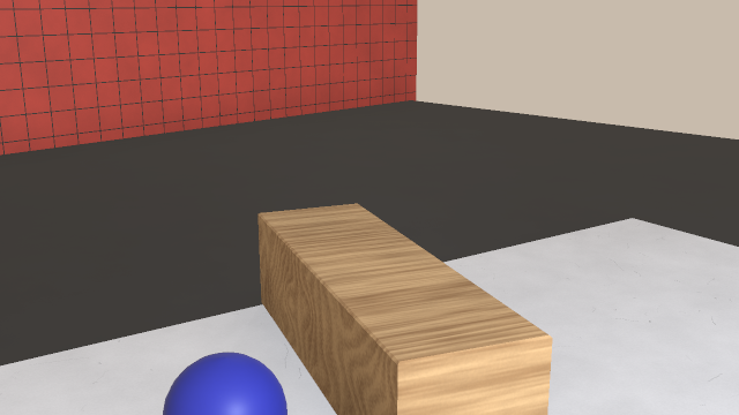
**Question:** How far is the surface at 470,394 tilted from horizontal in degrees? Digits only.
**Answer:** 90

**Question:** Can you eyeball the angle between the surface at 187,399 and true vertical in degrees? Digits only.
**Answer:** 40

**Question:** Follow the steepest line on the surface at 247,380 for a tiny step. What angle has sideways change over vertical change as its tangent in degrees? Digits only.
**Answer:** 54

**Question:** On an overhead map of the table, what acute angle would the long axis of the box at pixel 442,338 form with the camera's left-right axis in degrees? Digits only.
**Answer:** 69

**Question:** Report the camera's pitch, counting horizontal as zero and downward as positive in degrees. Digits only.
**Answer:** 15

